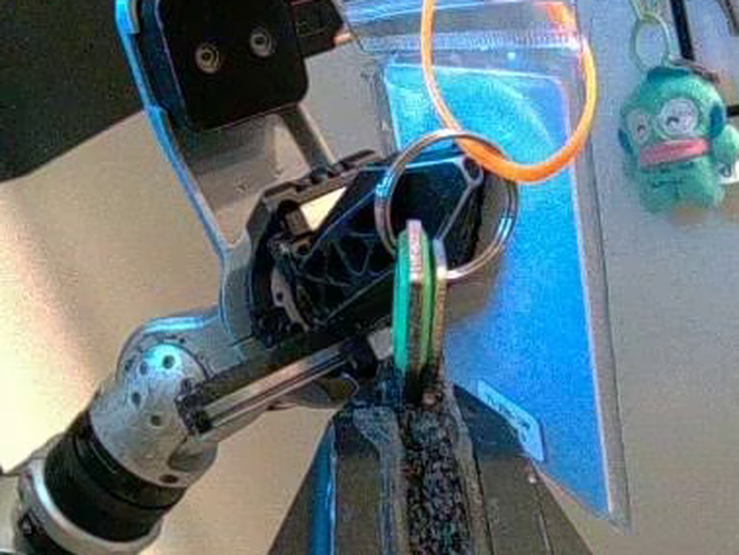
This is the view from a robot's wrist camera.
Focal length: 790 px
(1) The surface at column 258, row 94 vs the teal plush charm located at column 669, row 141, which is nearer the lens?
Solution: surface at column 258, row 94
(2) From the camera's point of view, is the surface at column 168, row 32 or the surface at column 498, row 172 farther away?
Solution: surface at column 168, row 32
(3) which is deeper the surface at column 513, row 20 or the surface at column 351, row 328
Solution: surface at column 351, row 328
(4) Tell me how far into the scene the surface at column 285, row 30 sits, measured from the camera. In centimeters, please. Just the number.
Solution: 24
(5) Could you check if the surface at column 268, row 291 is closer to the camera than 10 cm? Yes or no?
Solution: No
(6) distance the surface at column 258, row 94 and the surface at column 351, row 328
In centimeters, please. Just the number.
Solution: 10
